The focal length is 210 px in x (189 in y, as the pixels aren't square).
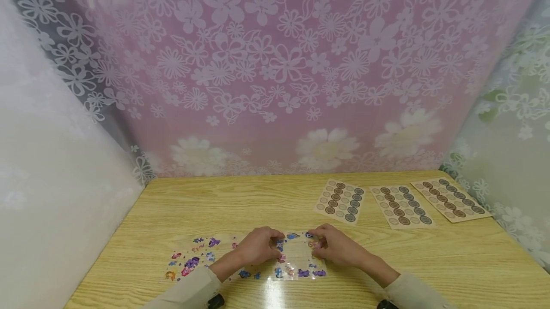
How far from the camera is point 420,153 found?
0.64m

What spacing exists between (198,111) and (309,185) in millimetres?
406

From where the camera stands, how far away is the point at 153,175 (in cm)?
70.9

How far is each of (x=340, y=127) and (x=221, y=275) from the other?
18.24 inches

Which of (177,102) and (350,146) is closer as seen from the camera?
(177,102)

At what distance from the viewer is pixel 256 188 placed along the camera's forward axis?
661 mm

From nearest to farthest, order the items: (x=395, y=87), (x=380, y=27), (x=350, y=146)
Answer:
(x=380, y=27) → (x=395, y=87) → (x=350, y=146)

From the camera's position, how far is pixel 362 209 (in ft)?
1.88

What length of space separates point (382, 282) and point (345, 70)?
1.519 ft

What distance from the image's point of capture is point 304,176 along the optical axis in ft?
2.25

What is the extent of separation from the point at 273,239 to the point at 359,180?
34.5 centimetres

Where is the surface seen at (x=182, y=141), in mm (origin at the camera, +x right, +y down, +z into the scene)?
(-257, -43, 606)

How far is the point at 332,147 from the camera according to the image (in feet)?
2.00

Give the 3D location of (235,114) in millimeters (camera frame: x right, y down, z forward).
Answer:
(-88, -116, 532)

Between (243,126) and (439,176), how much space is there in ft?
2.09

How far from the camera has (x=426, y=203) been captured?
57.3cm

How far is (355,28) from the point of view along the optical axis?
407 millimetres

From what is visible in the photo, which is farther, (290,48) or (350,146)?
(350,146)

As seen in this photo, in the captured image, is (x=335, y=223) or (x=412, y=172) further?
(x=412, y=172)

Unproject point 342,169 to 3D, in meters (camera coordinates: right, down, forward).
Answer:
(0.237, 0.053, 0.676)

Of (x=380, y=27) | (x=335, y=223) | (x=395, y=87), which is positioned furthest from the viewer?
(x=335, y=223)

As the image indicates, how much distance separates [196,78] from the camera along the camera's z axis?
470 mm

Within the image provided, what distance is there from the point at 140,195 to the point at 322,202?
1.877ft
